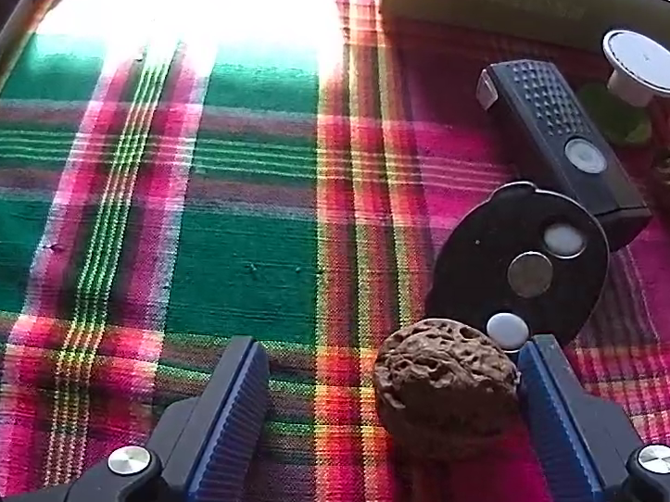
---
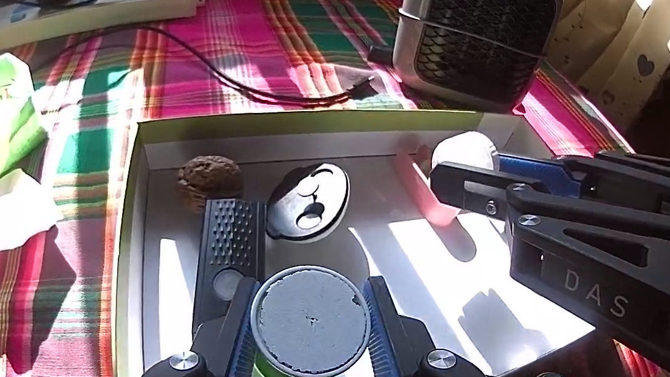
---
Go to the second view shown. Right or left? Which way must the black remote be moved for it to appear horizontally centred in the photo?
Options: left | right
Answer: right
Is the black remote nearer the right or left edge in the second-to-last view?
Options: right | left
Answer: right
